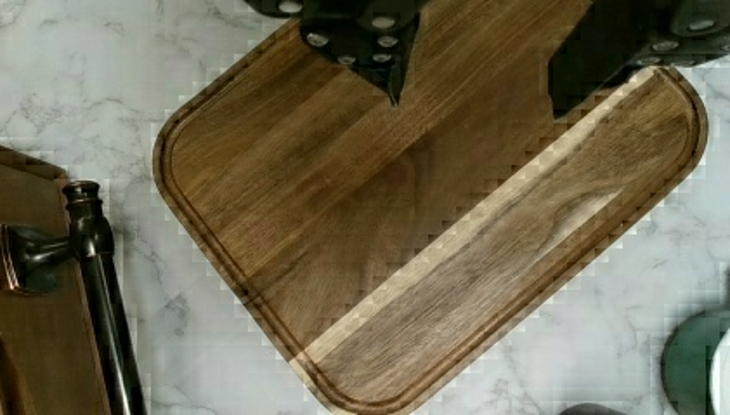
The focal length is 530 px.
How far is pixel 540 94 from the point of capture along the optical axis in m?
0.427

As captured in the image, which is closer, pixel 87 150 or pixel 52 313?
pixel 52 313

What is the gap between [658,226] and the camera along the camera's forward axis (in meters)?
0.423

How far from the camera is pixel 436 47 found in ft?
1.448

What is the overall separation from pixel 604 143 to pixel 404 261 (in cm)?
18.3

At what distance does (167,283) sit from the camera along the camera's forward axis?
0.452 m

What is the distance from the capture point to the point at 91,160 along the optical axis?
0.466 metres

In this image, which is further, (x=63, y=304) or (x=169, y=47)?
(x=169, y=47)

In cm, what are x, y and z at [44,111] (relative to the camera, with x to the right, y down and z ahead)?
(-28.1, -8.4, 47.5)

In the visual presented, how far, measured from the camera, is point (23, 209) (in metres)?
0.395

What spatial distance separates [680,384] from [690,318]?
55mm

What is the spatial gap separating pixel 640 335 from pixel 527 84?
21.7cm

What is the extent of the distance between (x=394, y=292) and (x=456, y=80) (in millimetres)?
179

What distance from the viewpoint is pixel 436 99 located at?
0.436m

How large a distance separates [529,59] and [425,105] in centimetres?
9.1

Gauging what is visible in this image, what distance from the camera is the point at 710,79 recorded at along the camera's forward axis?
0.424 meters

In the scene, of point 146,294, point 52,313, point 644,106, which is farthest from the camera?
point 146,294

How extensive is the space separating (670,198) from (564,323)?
0.130m

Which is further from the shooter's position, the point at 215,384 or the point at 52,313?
the point at 215,384

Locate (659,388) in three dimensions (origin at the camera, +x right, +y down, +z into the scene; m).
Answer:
(0.228, 0.139, 0.412)

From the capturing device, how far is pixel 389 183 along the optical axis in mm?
433

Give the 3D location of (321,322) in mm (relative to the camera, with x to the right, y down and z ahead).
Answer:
(-34, 90, 424)

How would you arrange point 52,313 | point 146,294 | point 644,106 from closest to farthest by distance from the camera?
point 52,313, point 644,106, point 146,294
